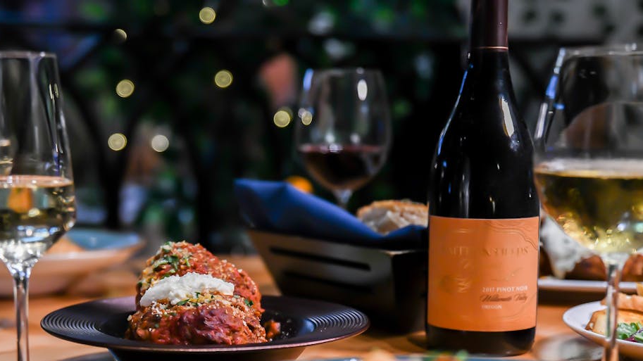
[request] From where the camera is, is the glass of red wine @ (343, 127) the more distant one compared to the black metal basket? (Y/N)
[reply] Y
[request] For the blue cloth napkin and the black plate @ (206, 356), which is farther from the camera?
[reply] I'd go with the blue cloth napkin.
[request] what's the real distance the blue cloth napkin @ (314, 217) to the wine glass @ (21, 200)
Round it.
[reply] It's about 0.34 m.
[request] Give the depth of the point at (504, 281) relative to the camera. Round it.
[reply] Roughly 1.02 m.
